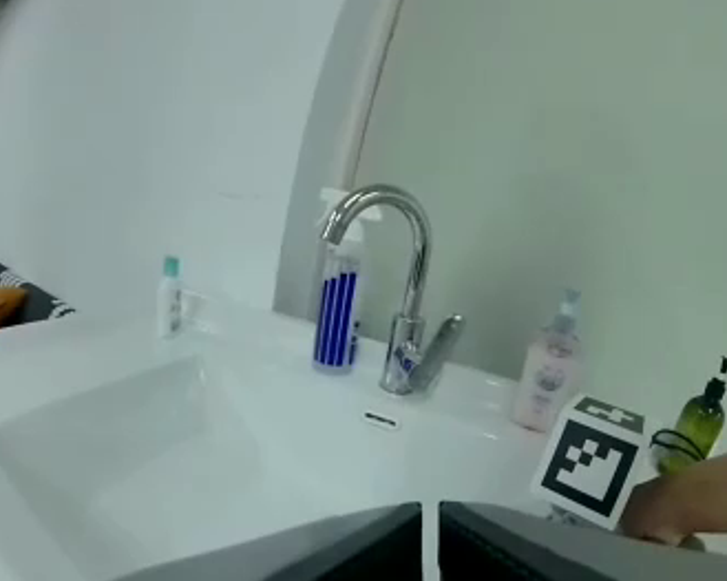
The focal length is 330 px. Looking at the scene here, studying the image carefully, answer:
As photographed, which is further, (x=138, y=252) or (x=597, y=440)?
(x=138, y=252)

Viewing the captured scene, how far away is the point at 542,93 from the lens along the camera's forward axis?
0.569 meters

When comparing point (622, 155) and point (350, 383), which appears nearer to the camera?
point (350, 383)

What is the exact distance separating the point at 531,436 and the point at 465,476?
0.103 meters

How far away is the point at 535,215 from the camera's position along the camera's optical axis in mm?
590

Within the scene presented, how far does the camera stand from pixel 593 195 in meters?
0.546

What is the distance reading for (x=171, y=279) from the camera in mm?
527

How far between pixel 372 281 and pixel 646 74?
729mm

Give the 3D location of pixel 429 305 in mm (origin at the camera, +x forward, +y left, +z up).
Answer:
(673, -134, -30)

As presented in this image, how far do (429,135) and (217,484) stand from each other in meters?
0.703

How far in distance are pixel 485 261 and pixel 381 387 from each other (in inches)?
13.46

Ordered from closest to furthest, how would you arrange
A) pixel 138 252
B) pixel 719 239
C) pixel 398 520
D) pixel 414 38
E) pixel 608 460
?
pixel 398 520 → pixel 608 460 → pixel 719 239 → pixel 414 38 → pixel 138 252

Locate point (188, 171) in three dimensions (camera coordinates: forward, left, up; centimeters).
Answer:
(66.8, 36.1, 24.9)

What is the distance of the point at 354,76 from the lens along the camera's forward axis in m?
0.646

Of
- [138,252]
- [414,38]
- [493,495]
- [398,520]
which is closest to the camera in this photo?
[398,520]

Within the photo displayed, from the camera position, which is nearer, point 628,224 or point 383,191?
point 383,191

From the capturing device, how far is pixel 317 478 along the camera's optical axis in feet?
1.368

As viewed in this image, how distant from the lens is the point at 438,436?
1.241ft

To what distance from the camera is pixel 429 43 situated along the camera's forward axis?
0.645 m

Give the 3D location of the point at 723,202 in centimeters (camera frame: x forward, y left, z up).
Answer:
(44.0, -70.8, 21.8)

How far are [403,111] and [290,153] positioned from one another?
0.263 m

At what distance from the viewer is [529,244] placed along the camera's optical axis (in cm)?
59.7

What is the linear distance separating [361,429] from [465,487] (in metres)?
0.153
